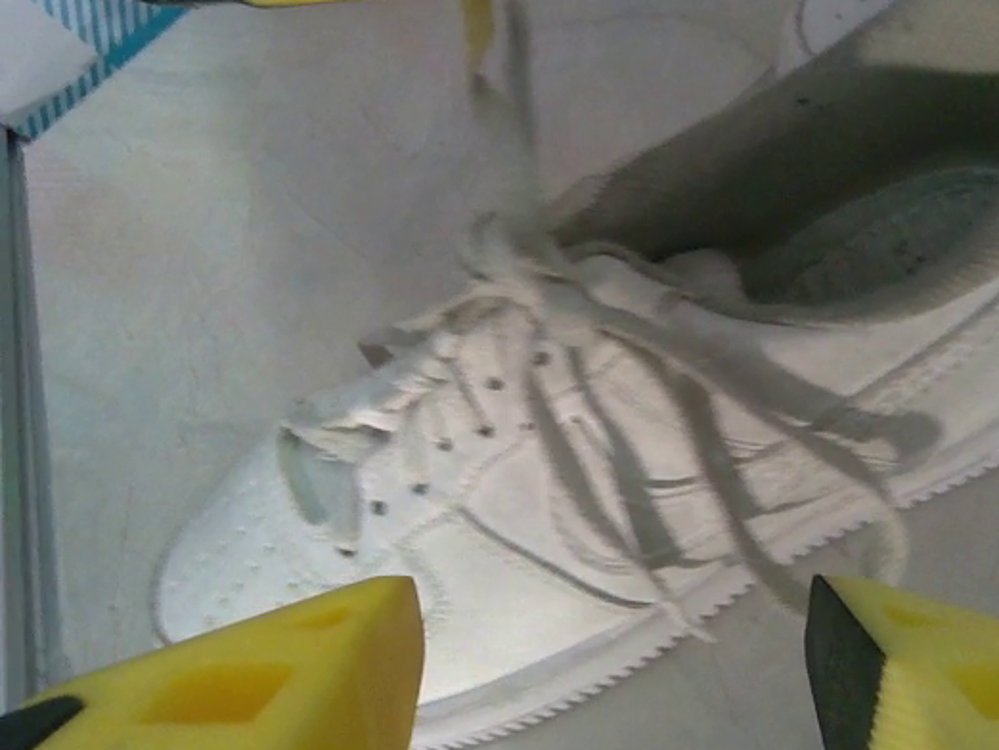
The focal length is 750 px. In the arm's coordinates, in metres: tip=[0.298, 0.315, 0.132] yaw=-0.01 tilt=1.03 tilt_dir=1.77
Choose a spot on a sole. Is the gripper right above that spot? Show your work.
Sole: pixel (546, 689)
Where the gripper would land: (771, 697)
Error right in the picture ≈ -0.054 m
Error up in the picture ≈ 0.002 m
Picture right, in the arm's axes = (cos(yaw), sin(yaw)) = (cos(-0.01), sin(-0.01)) = (1.000, -0.010)
Picture up, in the arm's axes = (-sin(yaw), cos(yaw)) = (0.010, 1.000)
Move = error right × picture right + error up × picture up = -0.054 × (1.000, -0.010) + 0.002 × (0.010, 1.000) = (-0.054, 0.003) m
Target = tip + move = (0.298, 0.315) + (-0.054, 0.003) = (0.244, 0.318) m
Length of the move = √((-0.054)² + 0.003²) = 0.054 m
Lined up (within 0.02 m)? 0.054 ≥ 0.02, so no
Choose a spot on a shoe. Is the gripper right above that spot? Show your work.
Shoe: pixel (703, 326)
Where the gripper would land: (771, 697)
Error right in the picture ≈ 0.010 m, after correcting for the viewing angle (in raw pixels, the point is left of the landing spot)
Error up in the picture ≈ 0.052 m
Picture right, in the arm's axes = (cos(yaw), sin(yaw)) = (cos(-0.01), sin(-0.01)) = (1.000, -0.010)
Picture up, in the arm's axes = (-sin(yaw), cos(yaw)) = (0.010, 1.000)
Move = error right × picture right + error up × picture up = 0.010 × (1.000, -0.010) + 0.052 × (0.010, 1.000) = (0.011, 0.052) m
Target = tip + move = (0.298, 0.315) + (0.011, 0.052) = (0.309, 0.367) m
Length of the move = √(0.011² + 0.052²) = 0.053 m
Lined up (within 0.02 m)? 0.053 ≥ 0.02, so no
